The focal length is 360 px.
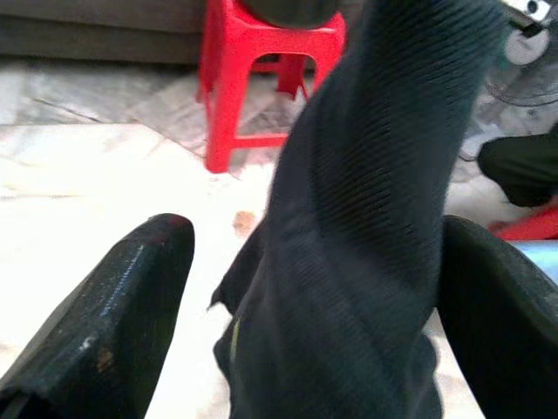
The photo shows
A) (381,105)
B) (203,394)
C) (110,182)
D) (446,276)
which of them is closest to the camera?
(381,105)

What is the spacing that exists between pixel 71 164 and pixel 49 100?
0.240 meters

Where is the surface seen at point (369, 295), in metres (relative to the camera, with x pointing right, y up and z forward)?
(0.017, -0.017, 0.068)

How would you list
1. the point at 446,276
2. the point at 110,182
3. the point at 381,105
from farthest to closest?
the point at 110,182 → the point at 446,276 → the point at 381,105

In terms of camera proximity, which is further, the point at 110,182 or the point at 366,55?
the point at 110,182

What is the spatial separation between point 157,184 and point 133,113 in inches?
10.45

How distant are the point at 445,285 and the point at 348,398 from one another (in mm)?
39

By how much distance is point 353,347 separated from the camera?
0.065 m

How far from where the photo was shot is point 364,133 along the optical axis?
6.5cm

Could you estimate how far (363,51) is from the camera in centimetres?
6.4

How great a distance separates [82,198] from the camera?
2.890 feet

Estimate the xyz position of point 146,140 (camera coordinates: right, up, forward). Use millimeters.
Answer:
(-392, 195, 1012)

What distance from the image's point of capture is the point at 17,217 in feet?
2.707

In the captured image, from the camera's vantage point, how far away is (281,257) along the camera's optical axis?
0.254ft

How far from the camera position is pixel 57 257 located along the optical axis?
2.623 ft

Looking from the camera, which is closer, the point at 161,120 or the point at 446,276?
the point at 446,276

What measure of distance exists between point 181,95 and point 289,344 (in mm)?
1177

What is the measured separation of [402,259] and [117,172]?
3.243 ft

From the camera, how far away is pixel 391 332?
0.068m

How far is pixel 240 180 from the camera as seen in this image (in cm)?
102.1

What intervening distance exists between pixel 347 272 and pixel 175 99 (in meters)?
1.163

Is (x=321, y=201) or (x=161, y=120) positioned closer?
(x=321, y=201)

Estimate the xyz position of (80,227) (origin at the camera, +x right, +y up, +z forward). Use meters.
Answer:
(-0.486, -0.047, 0.844)
